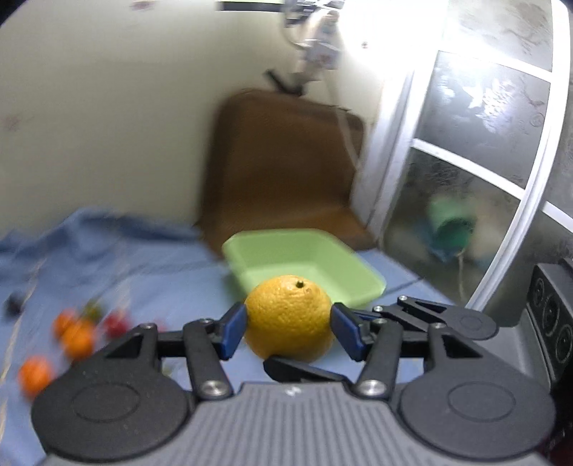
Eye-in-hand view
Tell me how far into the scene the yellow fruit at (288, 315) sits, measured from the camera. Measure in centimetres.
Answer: approximately 12.6 centimetres
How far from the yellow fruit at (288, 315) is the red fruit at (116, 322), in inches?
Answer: approximately 8.2 inches
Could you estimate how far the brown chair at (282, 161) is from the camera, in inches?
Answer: approximately 19.4 inches
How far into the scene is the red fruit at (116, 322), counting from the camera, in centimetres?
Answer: approximately 22.3 centimetres
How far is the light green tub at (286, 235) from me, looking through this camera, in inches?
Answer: approximately 16.6 inches
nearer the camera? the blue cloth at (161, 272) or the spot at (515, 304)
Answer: the blue cloth at (161, 272)
